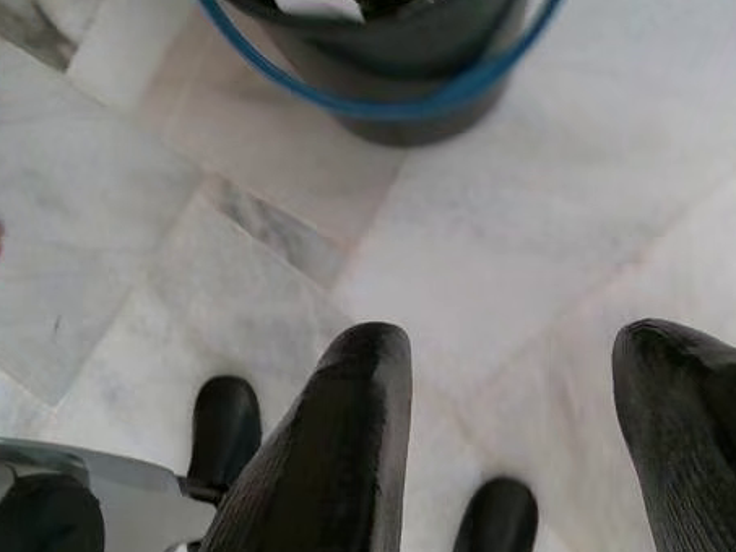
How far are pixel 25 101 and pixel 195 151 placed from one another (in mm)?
219

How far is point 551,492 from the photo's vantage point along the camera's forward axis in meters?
0.602

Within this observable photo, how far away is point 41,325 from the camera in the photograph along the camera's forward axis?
0.738m

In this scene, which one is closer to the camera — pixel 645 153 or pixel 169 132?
pixel 645 153

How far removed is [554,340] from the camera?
62.1 centimetres

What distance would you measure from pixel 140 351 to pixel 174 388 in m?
0.056

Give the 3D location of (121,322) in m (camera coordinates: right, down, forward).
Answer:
(-0.262, 0.050, 0.718)

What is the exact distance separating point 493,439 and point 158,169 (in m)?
0.454

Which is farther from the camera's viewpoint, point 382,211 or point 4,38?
point 4,38

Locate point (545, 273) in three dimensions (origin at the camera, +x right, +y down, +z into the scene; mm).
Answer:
(173, -2, 632)

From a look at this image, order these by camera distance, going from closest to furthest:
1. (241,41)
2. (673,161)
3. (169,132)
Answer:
(241,41)
(673,161)
(169,132)

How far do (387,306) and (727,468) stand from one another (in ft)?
1.964

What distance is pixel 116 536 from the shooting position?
0.408 meters

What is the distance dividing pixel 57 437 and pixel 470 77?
563 millimetres

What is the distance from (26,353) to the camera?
737 mm

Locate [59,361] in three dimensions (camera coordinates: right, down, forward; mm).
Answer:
(-331, 93, 728)

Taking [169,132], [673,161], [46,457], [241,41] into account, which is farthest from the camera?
[169,132]

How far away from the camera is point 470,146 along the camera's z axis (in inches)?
26.08

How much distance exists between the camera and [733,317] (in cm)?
59.3

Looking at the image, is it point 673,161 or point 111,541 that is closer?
point 111,541

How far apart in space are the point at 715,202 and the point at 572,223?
0.450 ft

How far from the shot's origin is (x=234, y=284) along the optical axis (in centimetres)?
69.7

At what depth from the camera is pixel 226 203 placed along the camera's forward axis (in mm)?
711
